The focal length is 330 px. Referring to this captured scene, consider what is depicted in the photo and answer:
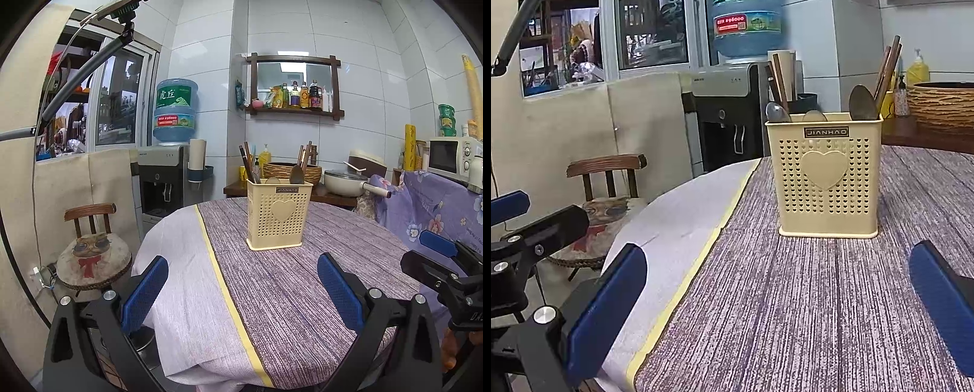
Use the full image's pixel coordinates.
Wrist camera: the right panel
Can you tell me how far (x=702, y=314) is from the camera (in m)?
0.314

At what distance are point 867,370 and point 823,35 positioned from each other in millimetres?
1088

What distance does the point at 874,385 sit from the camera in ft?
0.653

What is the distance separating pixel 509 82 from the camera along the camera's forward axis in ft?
2.647

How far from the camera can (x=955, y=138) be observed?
76.2 cm

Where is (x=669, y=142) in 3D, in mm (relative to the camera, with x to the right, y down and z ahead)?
(-244, -199, 1230)

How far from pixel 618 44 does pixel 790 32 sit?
2.118 ft

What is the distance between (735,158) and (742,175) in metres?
0.514

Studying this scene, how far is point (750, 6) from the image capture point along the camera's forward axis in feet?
3.207

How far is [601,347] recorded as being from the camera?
0.085 metres

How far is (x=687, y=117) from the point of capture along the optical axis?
1.261 m

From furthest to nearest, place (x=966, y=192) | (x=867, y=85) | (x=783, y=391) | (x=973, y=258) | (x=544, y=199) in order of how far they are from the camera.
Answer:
1. (x=867, y=85)
2. (x=544, y=199)
3. (x=966, y=192)
4. (x=973, y=258)
5. (x=783, y=391)

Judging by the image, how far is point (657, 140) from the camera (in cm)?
119.8

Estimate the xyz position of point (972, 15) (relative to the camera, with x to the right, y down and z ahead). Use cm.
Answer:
(91.6, -67.5, 86.7)

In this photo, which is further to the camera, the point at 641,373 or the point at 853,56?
the point at 853,56

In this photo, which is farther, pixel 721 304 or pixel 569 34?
pixel 569 34

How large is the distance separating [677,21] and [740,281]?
1.193 m
